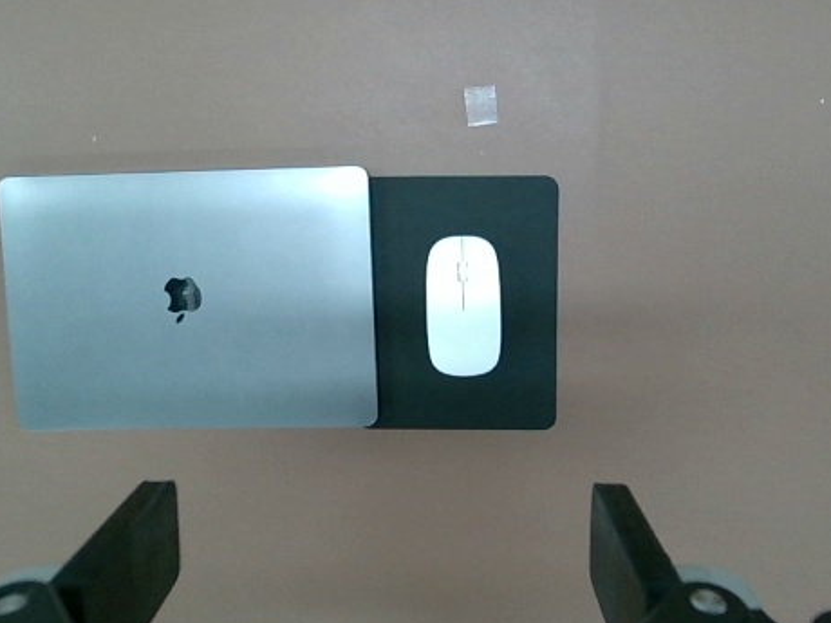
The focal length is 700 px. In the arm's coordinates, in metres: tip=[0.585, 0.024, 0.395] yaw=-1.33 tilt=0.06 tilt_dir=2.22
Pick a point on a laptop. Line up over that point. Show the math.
Laptop: at (190, 300)
Spot straight below the gripper: (446, 257)
Error right in the image: about -0.204 m
Error up in the image: about -0.031 m
Image right, in the arm's axes = (cos(yaw), sin(yaw)) = (cos(-1.33), sin(-1.33)) = (0.238, -0.971)
Image up, in the arm's axes = (-sin(yaw), cos(yaw)) = (0.971, 0.238)
Move = error right * image right + error up * image up = -0.204 * (0.238, -0.971) + (-0.031) * (0.971, 0.238) = (-0.079, 0.191) m
Target = tip + move = (0.585, 0.024) + (-0.079, 0.191) = (0.506, 0.215) m
Length of the move = sqrt((-0.079)^2 + 0.191^2) = 0.207 m
Lined up already (within 0.02 m)? 0.207 >= 0.02, so no
